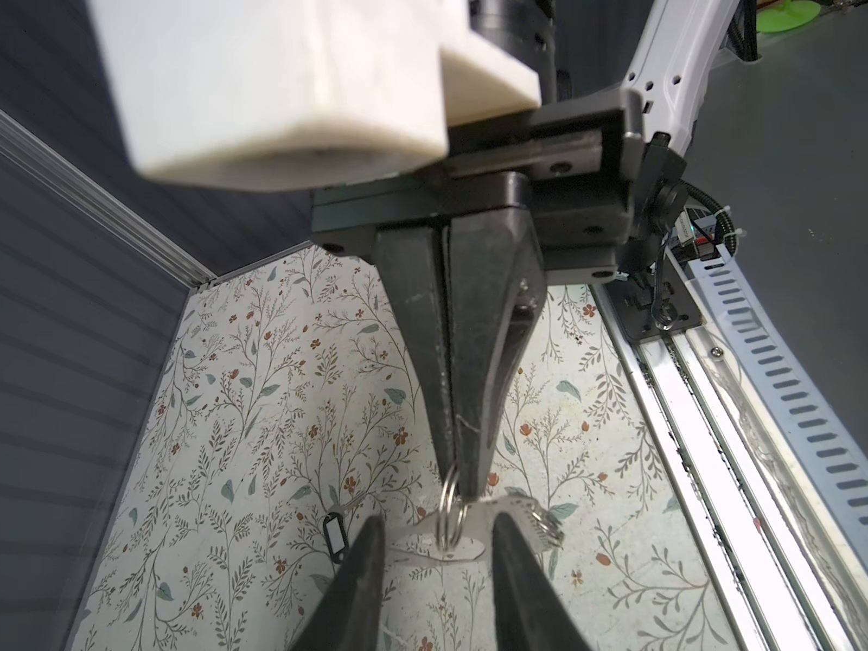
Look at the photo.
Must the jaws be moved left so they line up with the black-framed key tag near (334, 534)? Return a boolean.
True
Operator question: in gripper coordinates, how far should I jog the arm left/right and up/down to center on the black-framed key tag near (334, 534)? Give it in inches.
4.1 inches to the left, 10.9 inches down.
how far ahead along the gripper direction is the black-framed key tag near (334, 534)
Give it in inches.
7.8 inches.
